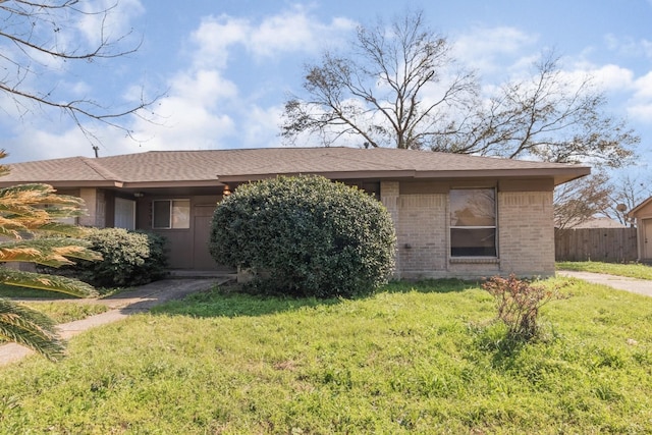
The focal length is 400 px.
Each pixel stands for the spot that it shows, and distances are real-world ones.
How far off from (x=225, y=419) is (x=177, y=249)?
9803mm

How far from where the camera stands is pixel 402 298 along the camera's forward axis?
700cm

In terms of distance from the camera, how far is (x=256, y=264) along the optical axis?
7.32 meters

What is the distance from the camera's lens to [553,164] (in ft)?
30.7

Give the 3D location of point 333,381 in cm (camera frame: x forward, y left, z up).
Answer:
(366, -7, -152)

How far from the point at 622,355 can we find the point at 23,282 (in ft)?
18.2

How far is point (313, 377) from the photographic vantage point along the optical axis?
3.73m

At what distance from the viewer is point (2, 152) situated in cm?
274

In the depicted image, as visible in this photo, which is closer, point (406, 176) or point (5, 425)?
point (5, 425)

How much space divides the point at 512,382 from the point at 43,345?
3824 millimetres

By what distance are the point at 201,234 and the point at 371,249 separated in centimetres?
661

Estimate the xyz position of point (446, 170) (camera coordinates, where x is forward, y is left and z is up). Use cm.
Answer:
(910, -278, 108)

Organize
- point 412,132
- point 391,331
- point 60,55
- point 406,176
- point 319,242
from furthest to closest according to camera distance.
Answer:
point 412,132
point 406,176
point 319,242
point 391,331
point 60,55

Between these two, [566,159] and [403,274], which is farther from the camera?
[566,159]

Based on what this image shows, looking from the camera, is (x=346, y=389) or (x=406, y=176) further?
(x=406, y=176)

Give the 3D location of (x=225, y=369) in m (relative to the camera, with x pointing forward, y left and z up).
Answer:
(3.87, 0.98, -1.48)

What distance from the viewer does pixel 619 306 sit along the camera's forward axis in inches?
247

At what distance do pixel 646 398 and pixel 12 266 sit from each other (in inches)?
509

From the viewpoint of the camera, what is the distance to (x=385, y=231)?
7.63 meters

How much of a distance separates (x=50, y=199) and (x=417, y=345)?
3.85m

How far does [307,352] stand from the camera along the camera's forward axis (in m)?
4.27

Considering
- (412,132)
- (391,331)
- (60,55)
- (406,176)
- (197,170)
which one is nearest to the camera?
(60,55)

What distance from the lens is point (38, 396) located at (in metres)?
3.35
